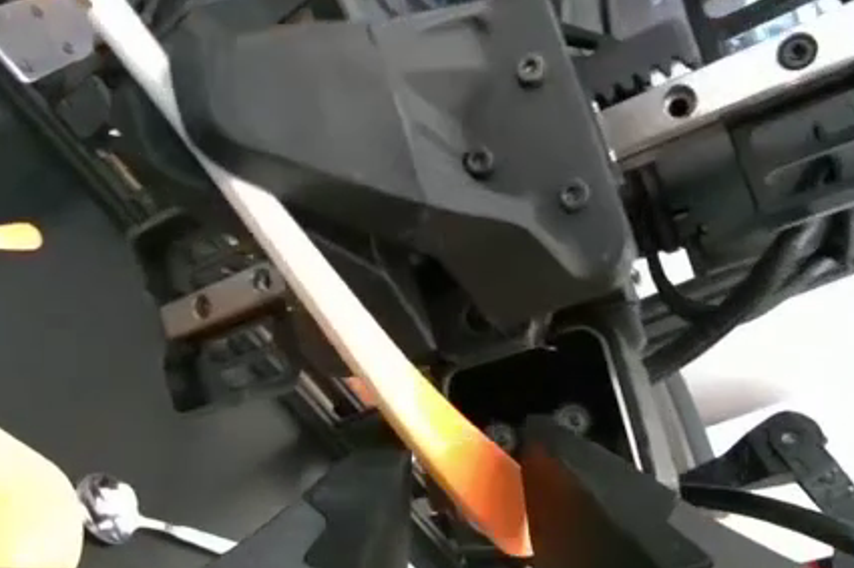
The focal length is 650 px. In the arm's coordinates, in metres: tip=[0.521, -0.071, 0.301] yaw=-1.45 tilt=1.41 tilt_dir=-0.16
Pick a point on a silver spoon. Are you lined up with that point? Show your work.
Silver spoon: at (109, 500)
Where the gripper would land, going straight down: (463, 440)
Offset right in the picture ≈ 0.104 m (measured parallel to the ground, though from here the point appears left of the landing spot)
Offset up in the picture ≈ 0.159 m (measured parallel to the ground, though from here the point appears below the landing spot)
Picture right, in the arm's axes = (cos(yaw), sin(yaw)) = (cos(-1.45), sin(-1.45)) = (0.121, -0.993)
Picture up, in the arm's axes = (-sin(yaw), cos(yaw)) = (0.993, 0.121)
Move = offset right × picture right + offset up × picture up = 0.104 × (0.121, -0.993) + 0.159 × (0.993, 0.121) = (0.170, -0.084) m
New position = tip + move = (0.521, -0.071) + (0.170, -0.084) = (0.691, -0.155) m
Distance to move = √(0.170² + (-0.084)²) = 0.190 m
Lined up (within 0.02 m)? 0.190 ≥ 0.02, so no
